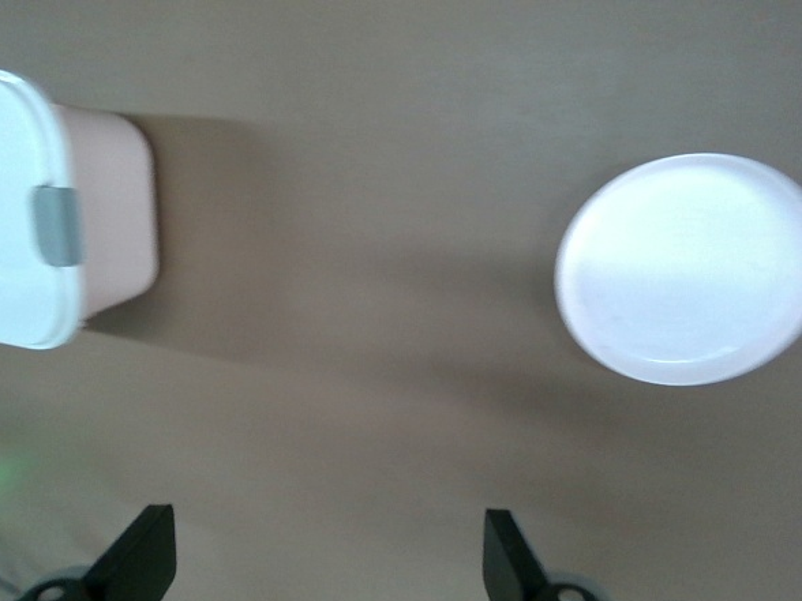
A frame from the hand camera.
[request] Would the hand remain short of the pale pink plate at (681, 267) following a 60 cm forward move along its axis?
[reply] no
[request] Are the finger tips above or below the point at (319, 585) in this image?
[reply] above
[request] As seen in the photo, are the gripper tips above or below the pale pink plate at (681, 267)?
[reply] below
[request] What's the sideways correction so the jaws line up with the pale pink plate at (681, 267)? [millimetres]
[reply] 261 mm to the right
